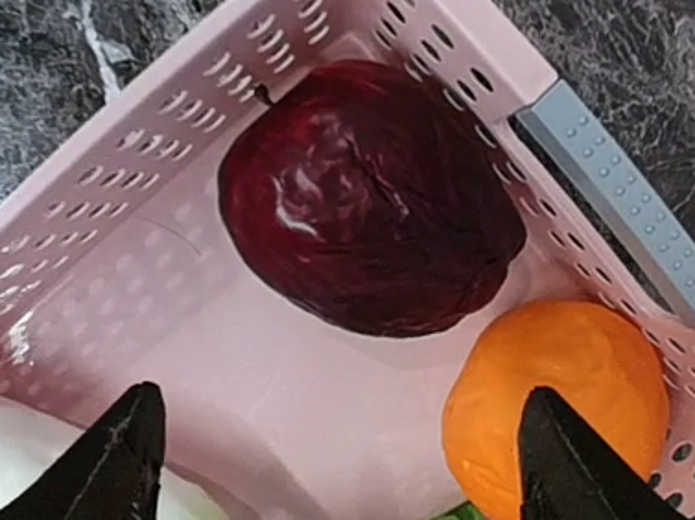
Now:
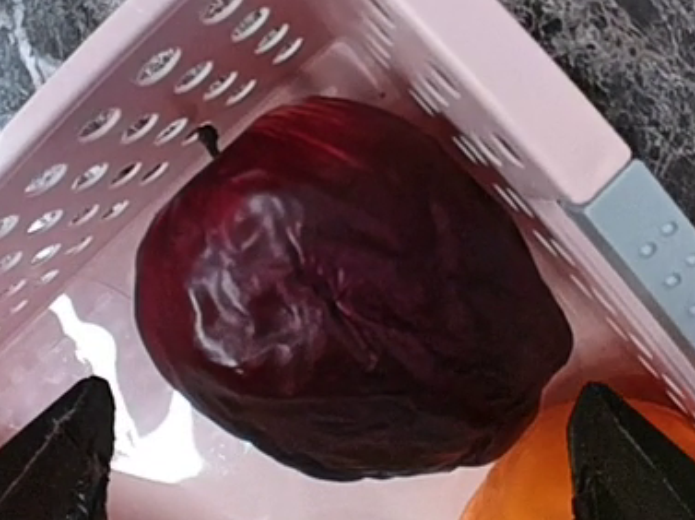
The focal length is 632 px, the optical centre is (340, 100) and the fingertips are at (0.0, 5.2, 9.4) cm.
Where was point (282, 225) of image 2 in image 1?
[342, 129]
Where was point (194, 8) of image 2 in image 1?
out of view
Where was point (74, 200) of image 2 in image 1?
[172, 129]
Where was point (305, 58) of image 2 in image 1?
[326, 43]
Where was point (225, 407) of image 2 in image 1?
[294, 264]
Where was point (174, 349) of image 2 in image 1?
[258, 225]
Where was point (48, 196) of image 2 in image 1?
[165, 118]
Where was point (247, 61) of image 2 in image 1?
[297, 37]
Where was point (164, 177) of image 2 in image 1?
[220, 127]
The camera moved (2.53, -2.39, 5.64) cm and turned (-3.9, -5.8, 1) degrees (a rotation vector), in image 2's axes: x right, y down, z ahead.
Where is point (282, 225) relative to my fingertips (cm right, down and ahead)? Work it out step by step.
Match in image 1: (342, 129)
Lens distortion: small
Without the rotation = (342, 129) rotated by (3.9, 5.8, -1) degrees = (406, 85)
Parallax in y = 85 - 225 = -140 px
Pixels from centre = 85 - 100 = -15 px
Depth = (focal length * move down - pixels from centre * move ahead) / parallax = (632 * (-2.39) - (-15) * 5.64) / (-140) = (-1510.48 - (-84.6)) / (-140) = -1425.88 / (-140) = 10.2 cm
Right of the camera = (x - centre x) * depth / focal length = (282 - 340) * 10.2 / 632 = -0.9 cm
Down from the camera = (y - centre y) * depth / focal length = (225 - 100) * 10.2 / 632 = 2.0 cm
From the fingertips = (right, down, depth) - fingertips = (-0.9, 2.0, 10.2) - (0.0, 5.2, 9.4) = (-0.9, -3.2, 0.8) cm
Would closing now pinch that exact spot? no
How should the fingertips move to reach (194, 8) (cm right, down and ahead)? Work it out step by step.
Match in image 1: out of view, so can't triangulate
Depth by eye ~ 9.3 cm
Right of the camera = (x - centre x) * depth / focal length = (194 - 340) * 9.3 / 632 = -2.1 cm
Down from the camera = (y - centre y) * depth / focal length = (8 - 100) * 9.3 / 632 = -1.4 cm
From the fingertips = (right, down, depth) - fingertips = (-2.1, -1.4, 9.3) - (0.0, 5.2, 9.4) = (-2.1, -6.6, -0.1) cm
Would closing now pinch that exact spot? no
